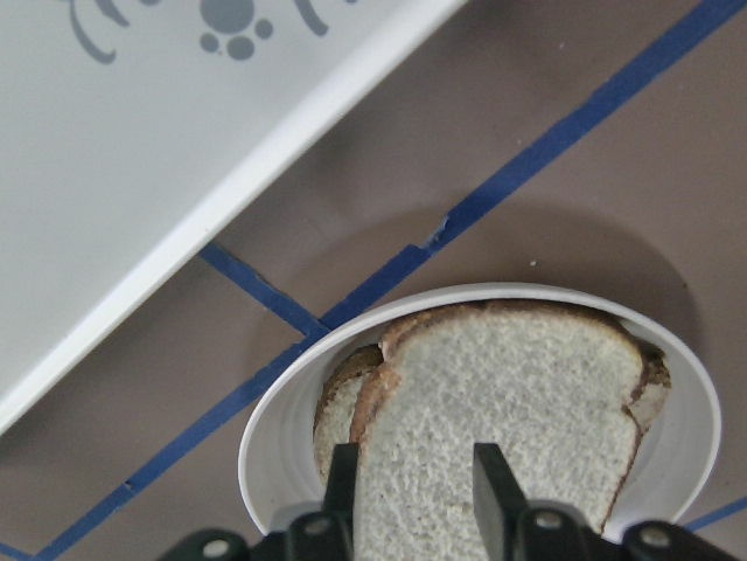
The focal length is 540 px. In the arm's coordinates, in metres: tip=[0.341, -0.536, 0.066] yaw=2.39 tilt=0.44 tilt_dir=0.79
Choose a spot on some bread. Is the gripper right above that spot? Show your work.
Bread: at (545, 380)
Where the gripper would land: (411, 404)
Error right in the image ≈ 0.046 m
Error up in the image ≈ 0.006 m
Image right, in the arm's axes = (cos(yaw), sin(yaw)) = (cos(2.39), sin(2.39)) = (-0.731, 0.683)
Image up, in the arm's axes = (-sin(yaw), cos(yaw)) = (-0.683, -0.731)
Move = error right · image right + error up · image up = 0.046 · (-0.731, 0.683) + 0.006 · (-0.683, -0.731) = (-0.038, 0.027) m
Goal = tip + move = (0.341, -0.536) + (-0.038, 0.027) = (0.303, -0.509) m
Length of the move = √((-0.038)² + 0.027²) = 0.047 m
Lined up (within 0.02 m)? 0.047 ≥ 0.02, so no
